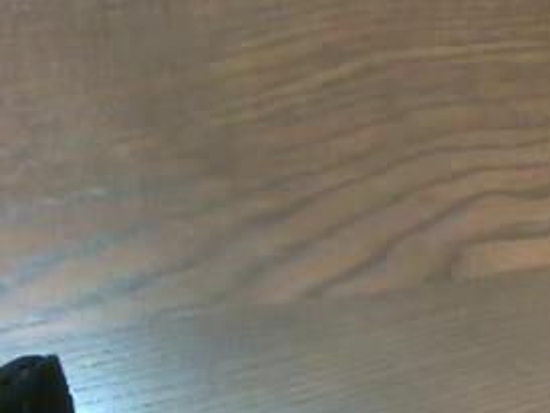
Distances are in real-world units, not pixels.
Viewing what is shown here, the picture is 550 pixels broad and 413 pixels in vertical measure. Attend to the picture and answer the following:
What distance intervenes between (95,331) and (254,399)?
0.279 feet

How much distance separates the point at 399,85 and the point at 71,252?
0.182 metres

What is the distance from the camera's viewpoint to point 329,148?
33.6cm

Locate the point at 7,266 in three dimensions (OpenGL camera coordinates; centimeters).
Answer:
(-12.3, -2.8, -33.4)

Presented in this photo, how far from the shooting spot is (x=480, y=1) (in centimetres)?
33.4

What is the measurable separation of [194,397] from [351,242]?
0.359 feet

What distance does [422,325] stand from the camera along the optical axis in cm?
34.5

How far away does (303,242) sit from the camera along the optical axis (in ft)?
1.111

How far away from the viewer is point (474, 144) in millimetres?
339

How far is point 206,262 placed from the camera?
1.107ft

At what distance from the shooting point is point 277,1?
33.0 cm

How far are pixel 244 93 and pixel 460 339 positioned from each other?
0.173 m

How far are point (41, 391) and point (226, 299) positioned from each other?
24.5 centimetres

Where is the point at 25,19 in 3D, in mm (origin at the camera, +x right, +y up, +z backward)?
(-116, 89, -325)

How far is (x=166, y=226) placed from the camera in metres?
0.335

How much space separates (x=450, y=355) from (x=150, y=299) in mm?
158

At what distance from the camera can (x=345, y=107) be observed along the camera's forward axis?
0.335 m

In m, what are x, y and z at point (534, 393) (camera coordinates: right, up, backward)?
(0.145, -0.105, -0.352)
